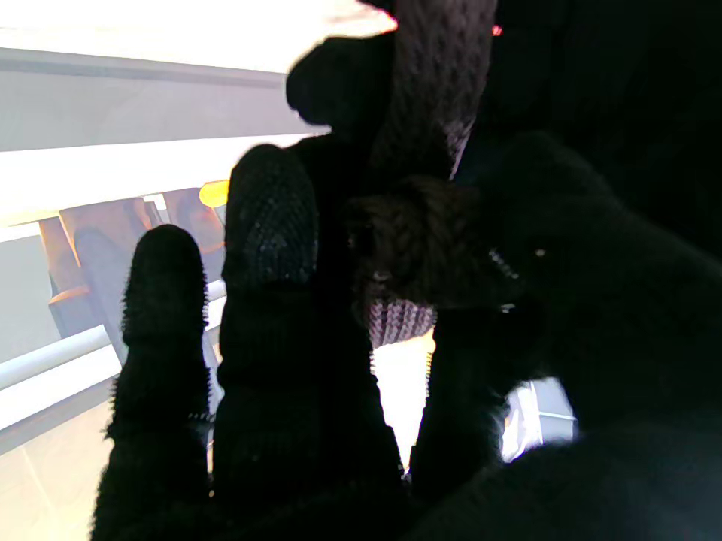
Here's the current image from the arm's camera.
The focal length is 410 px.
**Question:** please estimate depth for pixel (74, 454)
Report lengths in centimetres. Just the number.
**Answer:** 31.1

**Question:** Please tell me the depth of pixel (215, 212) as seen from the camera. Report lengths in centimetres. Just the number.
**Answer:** 44.9

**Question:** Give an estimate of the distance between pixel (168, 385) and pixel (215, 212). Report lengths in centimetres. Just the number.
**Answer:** 38.0

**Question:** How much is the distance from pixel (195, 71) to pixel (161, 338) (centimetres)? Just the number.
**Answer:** 44.6

